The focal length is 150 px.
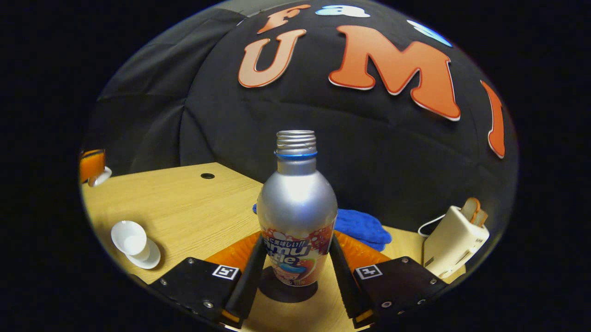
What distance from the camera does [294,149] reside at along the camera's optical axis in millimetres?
91

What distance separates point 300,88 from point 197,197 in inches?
17.81

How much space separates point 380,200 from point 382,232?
0.333ft

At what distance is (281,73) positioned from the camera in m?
0.357

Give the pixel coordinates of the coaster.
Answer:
(288, 292)

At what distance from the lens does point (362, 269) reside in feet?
0.217

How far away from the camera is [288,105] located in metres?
0.381

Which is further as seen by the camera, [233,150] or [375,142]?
[233,150]

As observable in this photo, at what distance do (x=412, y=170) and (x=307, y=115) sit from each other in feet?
1.027

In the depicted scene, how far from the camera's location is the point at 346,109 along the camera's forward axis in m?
0.315

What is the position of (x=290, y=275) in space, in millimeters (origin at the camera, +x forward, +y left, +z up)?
(108, 6, -116)

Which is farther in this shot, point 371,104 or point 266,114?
point 266,114

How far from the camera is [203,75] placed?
20.23 inches

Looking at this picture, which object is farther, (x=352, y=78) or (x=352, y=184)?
(x=352, y=184)

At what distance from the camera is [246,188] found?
468 millimetres

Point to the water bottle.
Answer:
(297,217)

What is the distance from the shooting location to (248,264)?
80 mm

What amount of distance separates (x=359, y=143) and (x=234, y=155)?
18.29 inches

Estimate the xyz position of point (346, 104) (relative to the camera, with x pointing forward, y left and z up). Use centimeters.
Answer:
(31.1, -12.0, 17.9)
